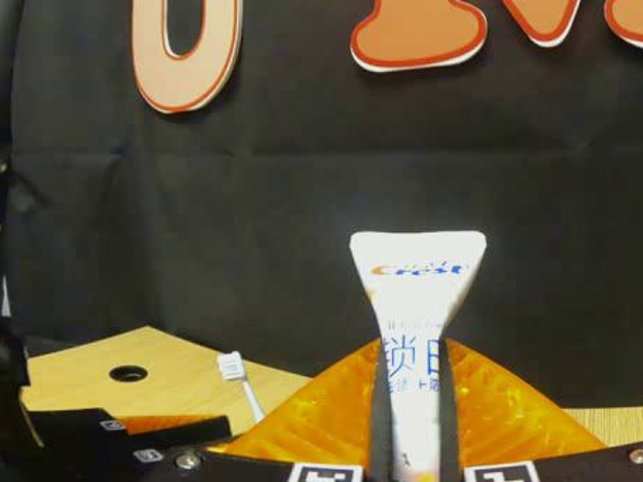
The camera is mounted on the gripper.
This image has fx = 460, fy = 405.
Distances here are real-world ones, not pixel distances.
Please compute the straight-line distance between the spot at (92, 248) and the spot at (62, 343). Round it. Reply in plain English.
My estimate is 23 cm.
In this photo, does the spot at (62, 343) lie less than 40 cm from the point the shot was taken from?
No.
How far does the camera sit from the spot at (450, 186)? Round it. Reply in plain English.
34 cm, roughly.
